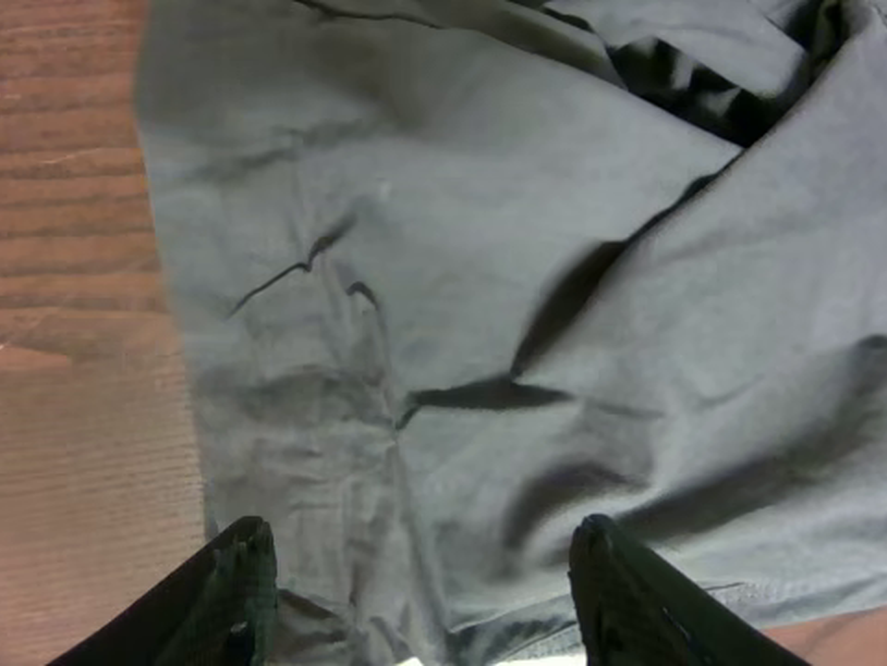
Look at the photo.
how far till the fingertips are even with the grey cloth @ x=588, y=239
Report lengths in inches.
Approx. 6 in
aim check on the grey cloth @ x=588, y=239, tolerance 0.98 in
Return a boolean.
False
